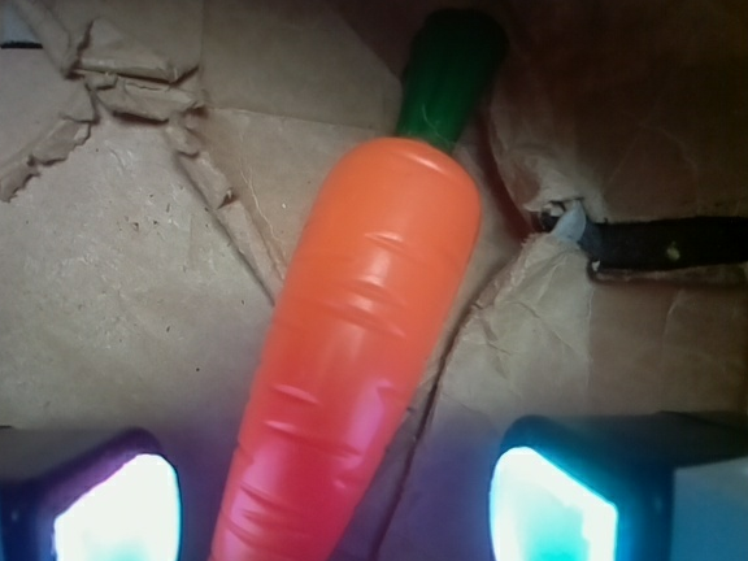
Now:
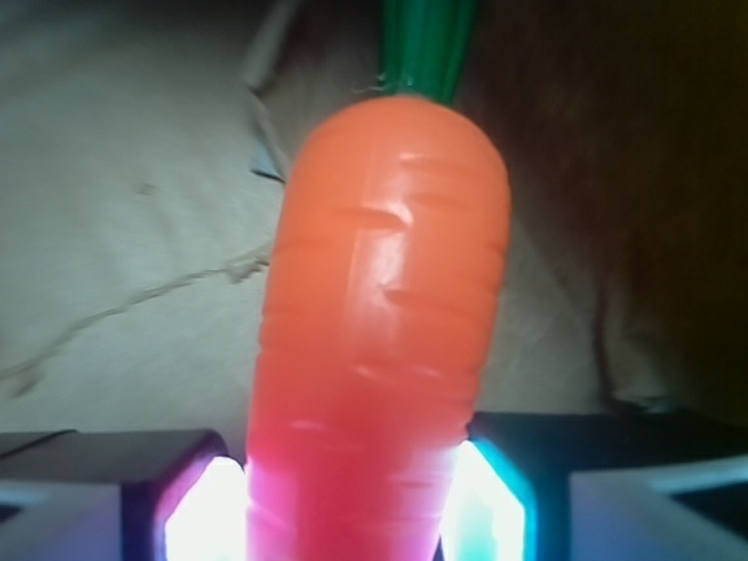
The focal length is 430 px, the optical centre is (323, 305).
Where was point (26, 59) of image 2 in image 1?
out of view
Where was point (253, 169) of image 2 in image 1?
[1, 42]
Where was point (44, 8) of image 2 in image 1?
out of view
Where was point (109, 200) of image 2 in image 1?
out of view
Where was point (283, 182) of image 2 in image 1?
[44, 48]
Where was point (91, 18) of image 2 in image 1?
out of view
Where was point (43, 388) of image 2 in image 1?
out of view
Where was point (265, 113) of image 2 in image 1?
out of view
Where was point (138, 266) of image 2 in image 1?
out of view
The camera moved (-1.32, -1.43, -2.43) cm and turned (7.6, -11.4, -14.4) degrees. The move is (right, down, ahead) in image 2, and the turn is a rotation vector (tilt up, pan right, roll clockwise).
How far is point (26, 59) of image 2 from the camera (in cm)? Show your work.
Same point in image 1: out of view, so can't triangulate
Estimated depth ≈ 10.3 cm
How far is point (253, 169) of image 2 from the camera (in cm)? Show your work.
Same point in image 1: (1, 42)
Lens distortion: too large to triangulate
Estimated depth ≈ 11.2 cm
